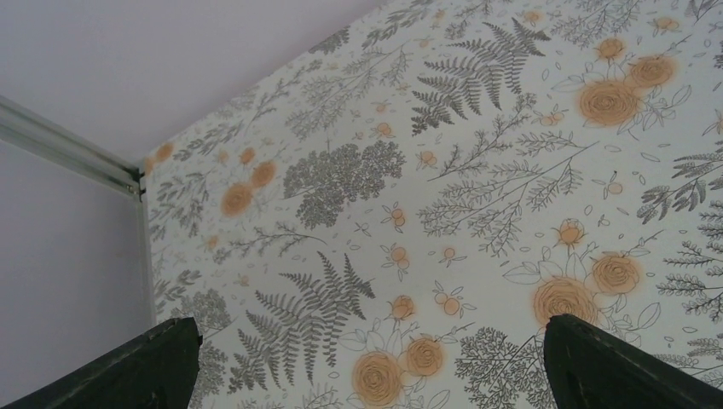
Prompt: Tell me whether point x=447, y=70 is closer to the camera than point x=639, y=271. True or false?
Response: false

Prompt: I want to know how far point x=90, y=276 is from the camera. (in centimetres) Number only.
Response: 39.4

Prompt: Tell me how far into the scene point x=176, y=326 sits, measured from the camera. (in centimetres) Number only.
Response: 8.5

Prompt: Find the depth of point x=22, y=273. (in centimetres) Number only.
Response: 33.5

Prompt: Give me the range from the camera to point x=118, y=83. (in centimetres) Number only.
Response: 41.7

